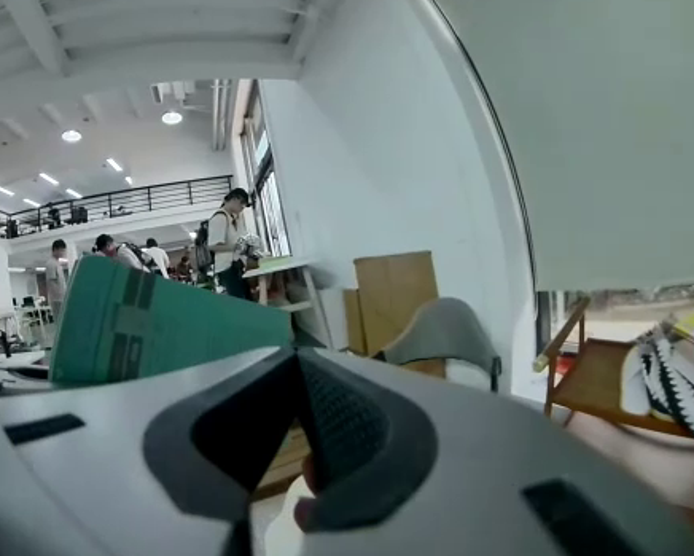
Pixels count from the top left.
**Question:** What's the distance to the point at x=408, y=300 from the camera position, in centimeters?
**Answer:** 125.8 cm

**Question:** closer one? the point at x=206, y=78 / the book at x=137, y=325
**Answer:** the book at x=137, y=325

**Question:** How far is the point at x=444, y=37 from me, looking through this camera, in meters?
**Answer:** 0.722 m

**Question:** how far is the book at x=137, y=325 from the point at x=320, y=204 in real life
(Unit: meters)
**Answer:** 1.835 m

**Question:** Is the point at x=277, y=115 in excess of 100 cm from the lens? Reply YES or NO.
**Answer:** YES

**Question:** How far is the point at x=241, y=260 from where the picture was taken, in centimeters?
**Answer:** 178.9 cm

